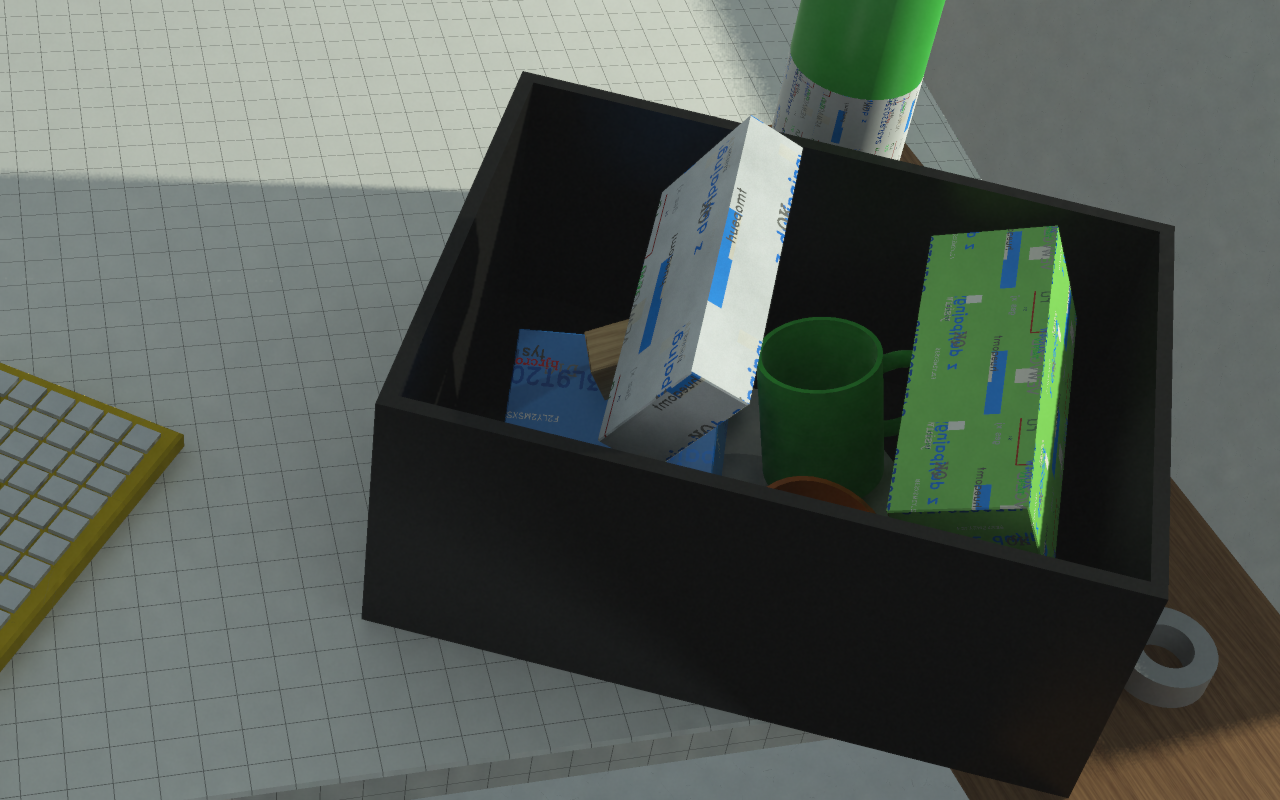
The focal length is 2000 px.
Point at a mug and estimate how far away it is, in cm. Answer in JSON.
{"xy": [829, 418], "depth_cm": 112.5}
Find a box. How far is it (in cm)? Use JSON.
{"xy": [703, 295], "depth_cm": 101.7}
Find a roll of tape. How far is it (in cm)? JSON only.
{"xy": [1175, 681], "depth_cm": 113.6}
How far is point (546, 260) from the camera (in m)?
1.295
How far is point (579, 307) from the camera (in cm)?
131.6
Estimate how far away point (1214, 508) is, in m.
1.871
